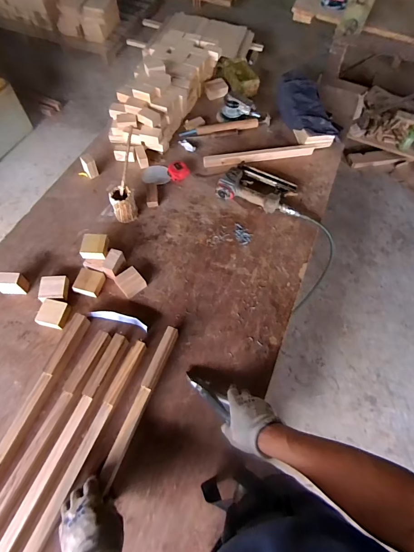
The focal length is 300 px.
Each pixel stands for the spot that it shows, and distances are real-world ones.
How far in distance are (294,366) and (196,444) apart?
930 millimetres

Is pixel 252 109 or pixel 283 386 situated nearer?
pixel 252 109

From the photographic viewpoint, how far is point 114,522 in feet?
1.704

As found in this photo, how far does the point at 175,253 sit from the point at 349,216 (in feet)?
4.861

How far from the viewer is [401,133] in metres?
1.885

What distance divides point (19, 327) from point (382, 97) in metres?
2.595

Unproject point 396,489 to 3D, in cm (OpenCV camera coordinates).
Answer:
(22.7, 25.6, 36.4)

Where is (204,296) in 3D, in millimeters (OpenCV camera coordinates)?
(-7, 56, 817)

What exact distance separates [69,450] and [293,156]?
107.7cm

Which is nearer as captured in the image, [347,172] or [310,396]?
[310,396]

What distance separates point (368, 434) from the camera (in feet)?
4.369

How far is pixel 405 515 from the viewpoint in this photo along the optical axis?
0.346 meters

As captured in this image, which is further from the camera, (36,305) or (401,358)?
(401,358)

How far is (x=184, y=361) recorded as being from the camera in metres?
0.740

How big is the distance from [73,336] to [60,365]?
69 millimetres

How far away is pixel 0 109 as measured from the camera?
1878mm

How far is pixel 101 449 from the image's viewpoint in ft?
2.077

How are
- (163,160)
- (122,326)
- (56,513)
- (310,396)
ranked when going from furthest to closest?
(310,396) > (163,160) > (122,326) > (56,513)

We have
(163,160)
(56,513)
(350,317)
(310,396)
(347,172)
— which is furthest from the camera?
(347,172)

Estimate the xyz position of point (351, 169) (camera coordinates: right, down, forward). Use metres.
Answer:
(0.950, -0.705, 1.992)

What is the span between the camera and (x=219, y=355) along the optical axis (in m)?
0.741

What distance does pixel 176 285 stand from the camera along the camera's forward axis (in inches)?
32.61

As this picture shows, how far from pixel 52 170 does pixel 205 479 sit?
6.887 ft
